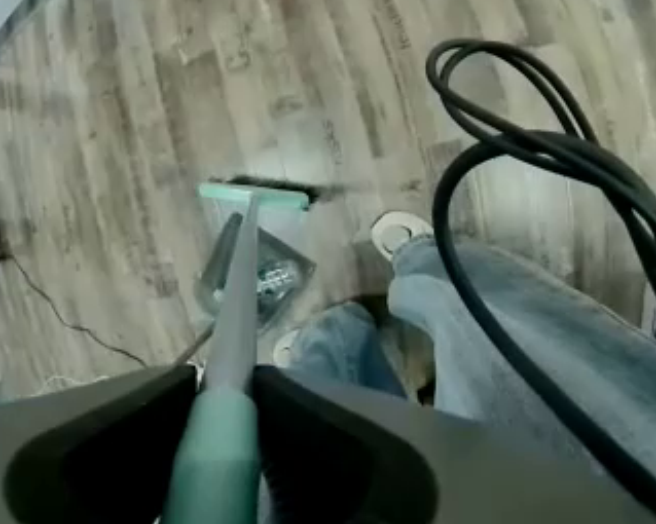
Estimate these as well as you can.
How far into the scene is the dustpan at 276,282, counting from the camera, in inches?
Roughly 32.6 inches.
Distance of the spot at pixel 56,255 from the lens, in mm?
Roughly 1003 millimeters.
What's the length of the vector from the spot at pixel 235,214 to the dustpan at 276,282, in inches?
Roughly 8.4 inches.
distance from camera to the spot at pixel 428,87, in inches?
Roughly 25.3 inches.
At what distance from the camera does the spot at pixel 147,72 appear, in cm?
Roughly 72.2 centimeters.
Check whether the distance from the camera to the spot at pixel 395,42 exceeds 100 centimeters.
Nope.
